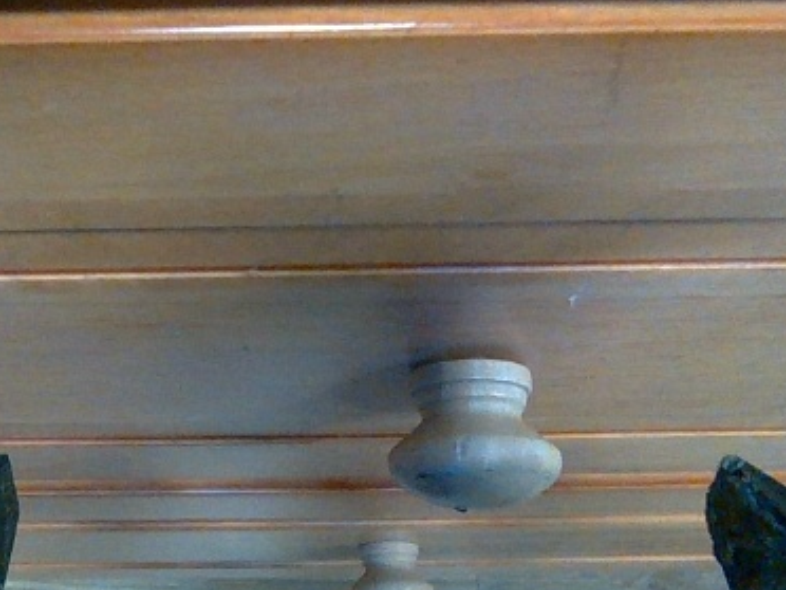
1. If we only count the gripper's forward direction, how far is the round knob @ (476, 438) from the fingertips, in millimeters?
6 millimeters.
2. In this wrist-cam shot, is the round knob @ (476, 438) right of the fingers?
Yes.
